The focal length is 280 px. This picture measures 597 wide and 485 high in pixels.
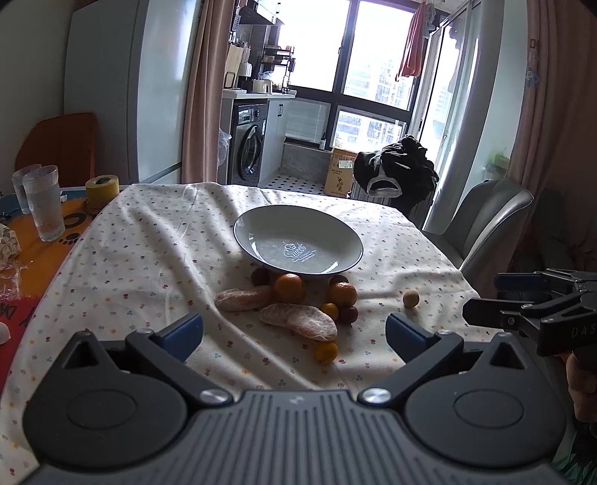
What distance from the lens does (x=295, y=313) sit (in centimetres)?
31.9

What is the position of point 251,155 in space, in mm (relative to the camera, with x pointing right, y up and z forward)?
(-328, 700, 1996)

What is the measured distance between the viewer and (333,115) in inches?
103.39

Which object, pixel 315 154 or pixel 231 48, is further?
pixel 315 154

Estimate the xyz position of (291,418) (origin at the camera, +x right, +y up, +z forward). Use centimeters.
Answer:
(-0.1, -3.7, 5.2)

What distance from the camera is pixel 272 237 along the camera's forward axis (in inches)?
18.53

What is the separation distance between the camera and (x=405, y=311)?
14.78 inches

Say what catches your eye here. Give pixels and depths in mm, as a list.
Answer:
- cloth [149, 254]: 382 mm

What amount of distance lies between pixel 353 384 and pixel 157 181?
1.131m

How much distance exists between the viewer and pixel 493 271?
1.057 m

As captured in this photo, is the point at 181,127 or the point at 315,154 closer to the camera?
the point at 181,127

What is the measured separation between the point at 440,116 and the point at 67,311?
7.546ft

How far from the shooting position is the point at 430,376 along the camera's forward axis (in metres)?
0.068

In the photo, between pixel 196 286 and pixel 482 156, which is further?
pixel 482 156

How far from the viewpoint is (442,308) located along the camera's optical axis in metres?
0.391

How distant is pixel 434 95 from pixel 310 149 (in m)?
1.372

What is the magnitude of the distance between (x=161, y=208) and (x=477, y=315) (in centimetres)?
54.0

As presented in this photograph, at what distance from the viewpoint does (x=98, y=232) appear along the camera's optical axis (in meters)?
0.389
